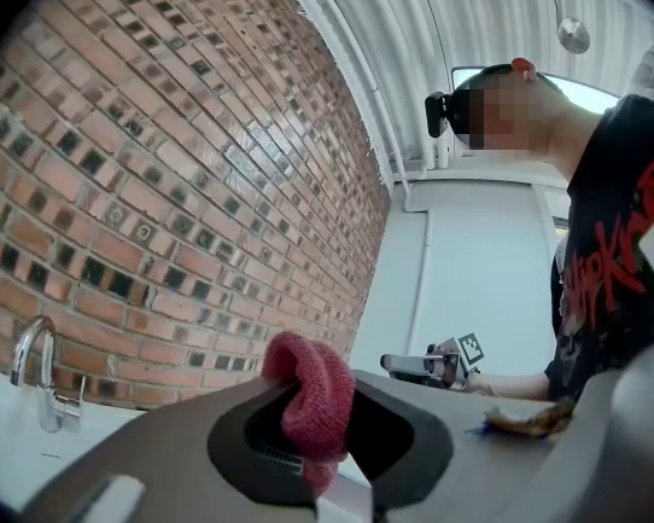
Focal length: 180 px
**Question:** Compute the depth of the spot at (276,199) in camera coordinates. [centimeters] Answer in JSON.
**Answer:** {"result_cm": 61.5}

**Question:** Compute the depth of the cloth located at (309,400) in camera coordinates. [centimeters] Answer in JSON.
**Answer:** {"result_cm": 7.1}

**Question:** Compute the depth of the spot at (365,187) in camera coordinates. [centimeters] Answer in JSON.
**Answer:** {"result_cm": 116.6}

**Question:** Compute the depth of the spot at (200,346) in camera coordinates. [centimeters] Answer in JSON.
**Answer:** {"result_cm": 42.2}

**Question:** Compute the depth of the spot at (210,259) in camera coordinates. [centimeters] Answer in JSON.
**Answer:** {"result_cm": 44.8}

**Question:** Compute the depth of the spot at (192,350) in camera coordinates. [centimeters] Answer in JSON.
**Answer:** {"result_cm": 40.2}

